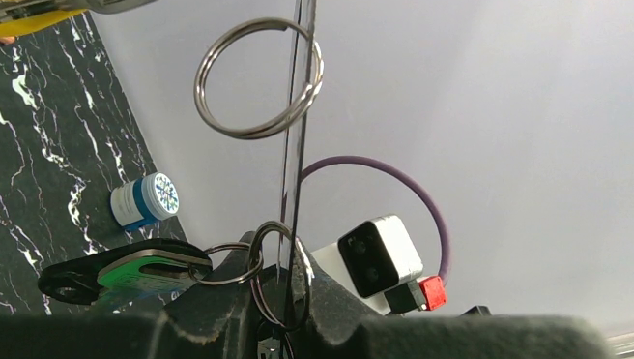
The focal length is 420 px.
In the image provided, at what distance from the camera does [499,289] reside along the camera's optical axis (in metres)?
0.768

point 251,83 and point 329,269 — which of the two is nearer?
point 329,269

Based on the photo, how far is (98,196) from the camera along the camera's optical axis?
0.514 m

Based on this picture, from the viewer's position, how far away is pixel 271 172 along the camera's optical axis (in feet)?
2.443

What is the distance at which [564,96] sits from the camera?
704 millimetres

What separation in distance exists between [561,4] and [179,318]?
2.571ft

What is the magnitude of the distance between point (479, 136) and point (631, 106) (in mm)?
231

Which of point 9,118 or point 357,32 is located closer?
point 9,118

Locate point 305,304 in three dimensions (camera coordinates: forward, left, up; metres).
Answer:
(0.083, 0.002, -0.025)

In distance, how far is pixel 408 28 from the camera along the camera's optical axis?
69.4 centimetres

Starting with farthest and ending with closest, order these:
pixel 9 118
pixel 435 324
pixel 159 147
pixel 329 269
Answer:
pixel 159 147 → pixel 9 118 → pixel 329 269 → pixel 435 324

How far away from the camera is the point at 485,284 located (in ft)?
2.518

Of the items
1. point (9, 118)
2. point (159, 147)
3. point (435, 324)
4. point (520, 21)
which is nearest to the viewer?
point (435, 324)

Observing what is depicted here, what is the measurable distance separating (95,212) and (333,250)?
369 mm

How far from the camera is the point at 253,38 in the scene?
2.300 feet

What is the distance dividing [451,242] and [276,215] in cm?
31.3

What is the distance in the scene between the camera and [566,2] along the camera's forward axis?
0.679 metres

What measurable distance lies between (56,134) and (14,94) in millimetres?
64

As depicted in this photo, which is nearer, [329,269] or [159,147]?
[329,269]

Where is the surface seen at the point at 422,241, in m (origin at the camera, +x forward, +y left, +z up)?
(0.757, -0.186, -0.110)

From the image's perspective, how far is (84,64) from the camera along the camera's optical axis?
1.936 ft

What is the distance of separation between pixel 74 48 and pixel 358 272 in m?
0.548

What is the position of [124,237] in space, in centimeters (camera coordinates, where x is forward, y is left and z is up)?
(54.2, 26.1, -7.8)
